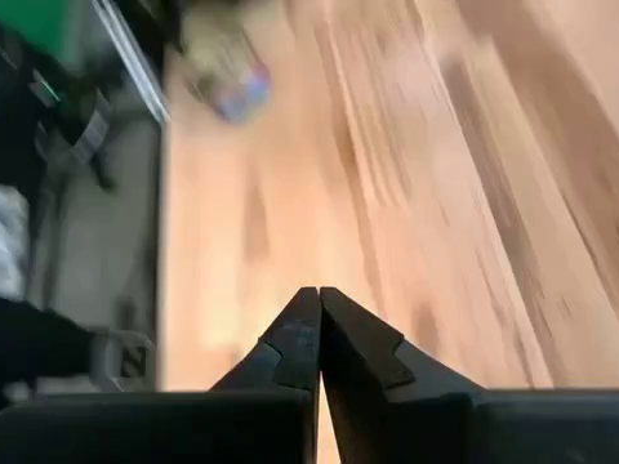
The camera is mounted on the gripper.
Q: Where along the depth axis is the surface at 314,81, counting from the camera (millimeters)?
A: 427 millimetres
Q: I'm wondering how far the surface at 338,61 is from the surface at 314,81. Give it in millimeters.
A: 31 millimetres
Q: What's the spatial distance between the surface at 307,324 and the surface at 547,290 (millimeters)?
A: 247 millimetres
